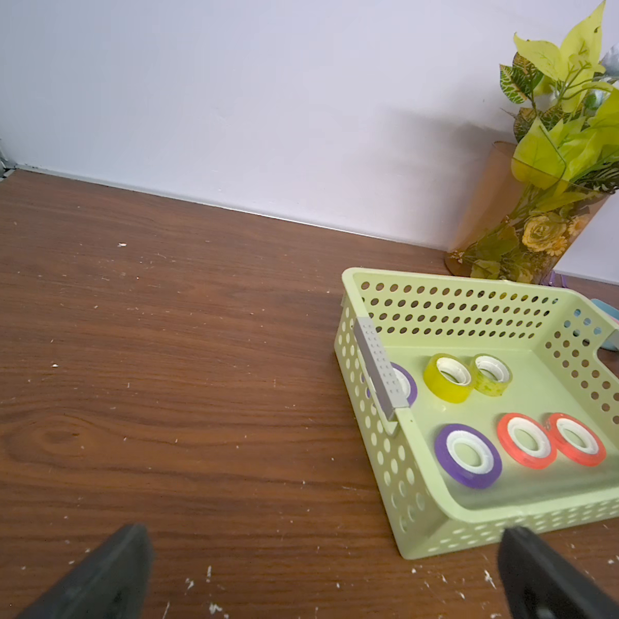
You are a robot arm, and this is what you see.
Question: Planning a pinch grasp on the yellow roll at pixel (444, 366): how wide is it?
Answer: 4.6cm

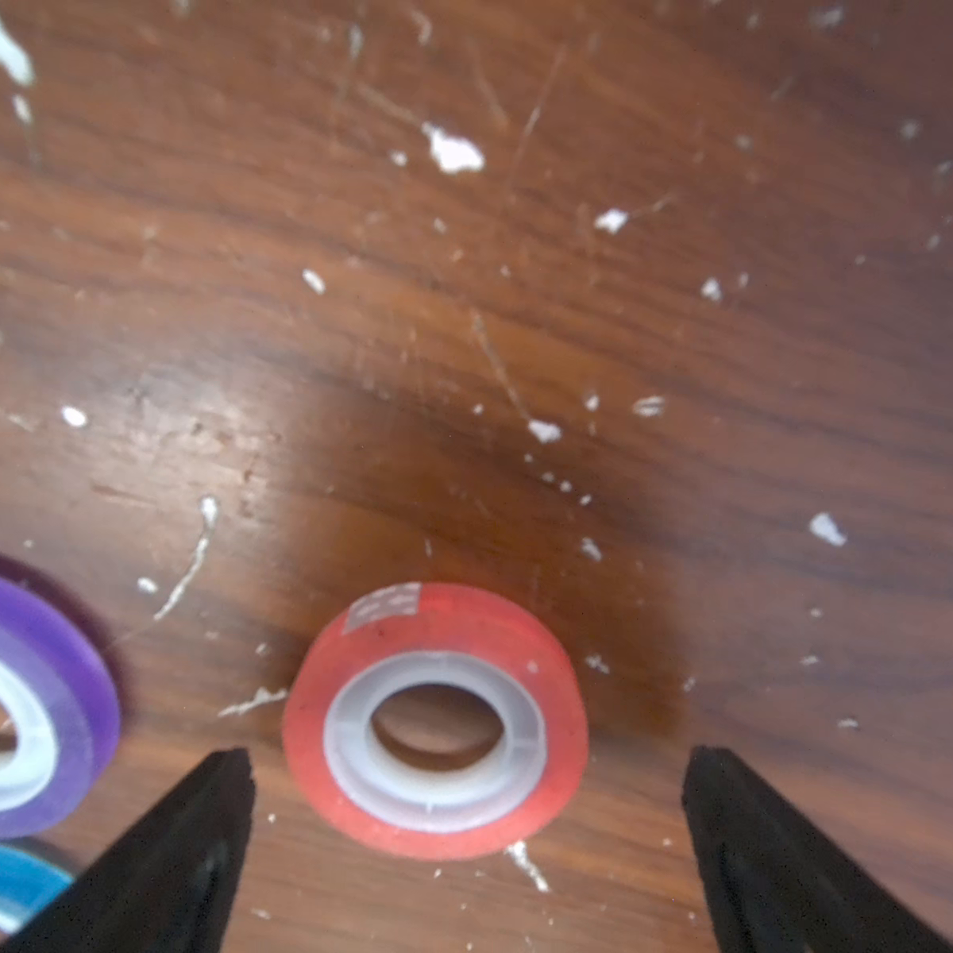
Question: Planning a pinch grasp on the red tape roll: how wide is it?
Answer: 5.4cm

